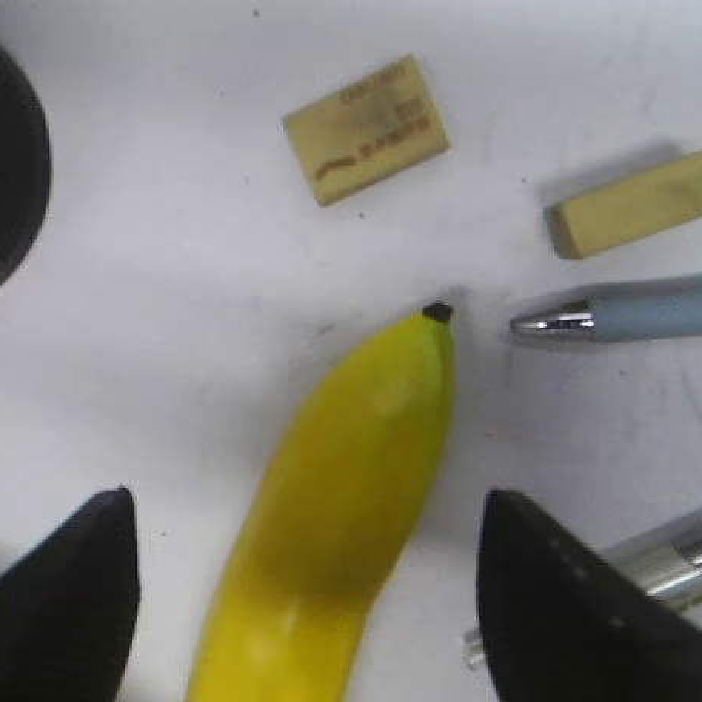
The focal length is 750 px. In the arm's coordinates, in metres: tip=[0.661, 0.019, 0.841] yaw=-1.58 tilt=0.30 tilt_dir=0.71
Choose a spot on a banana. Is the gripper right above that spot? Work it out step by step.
Banana: pixel (356, 461)
Where the gripper would land: (343, 478)
Gap right in the picture: about 0.003 m
Gap up in the picture: about 0.004 m
Picture right, in the arm's axes = (cos(yaw), sin(yaw)) = (cos(-1.58), sin(-1.58)) = (-0.009, -1.000)
Picture up, in the arm's axes = (-sin(yaw), cos(yaw)) = (1.000, -0.009)
Move = gap right * picture right + gap up * picture up = 0.003 * (-0.009, -1.000) + 0.004 * (1.000, -0.009) = (0.004, -0.003) m
New position = tip + move = (0.661, 0.019) + (0.004, -0.003) = (0.665, 0.016) m
Distance to move = sqrt(0.004^2 + (-0.003)^2) = 0.005 m
Lined up (within 0.02 m)? 0.005 < 0.02, so yes
